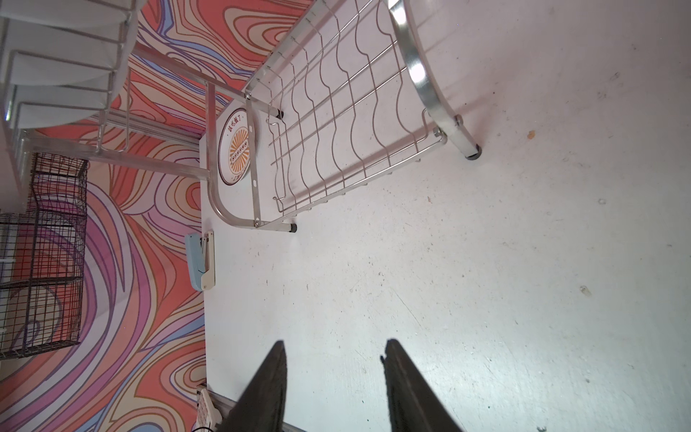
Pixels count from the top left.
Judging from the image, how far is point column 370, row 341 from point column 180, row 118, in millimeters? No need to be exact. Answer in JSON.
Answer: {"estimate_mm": 819}
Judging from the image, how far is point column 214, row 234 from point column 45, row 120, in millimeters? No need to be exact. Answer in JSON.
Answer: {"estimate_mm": 537}
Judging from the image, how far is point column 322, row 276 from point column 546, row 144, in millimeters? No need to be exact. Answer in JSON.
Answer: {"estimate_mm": 321}
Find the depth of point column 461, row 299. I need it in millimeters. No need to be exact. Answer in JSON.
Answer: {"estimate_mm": 263}
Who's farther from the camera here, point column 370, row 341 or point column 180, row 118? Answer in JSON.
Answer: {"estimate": "point column 180, row 118"}
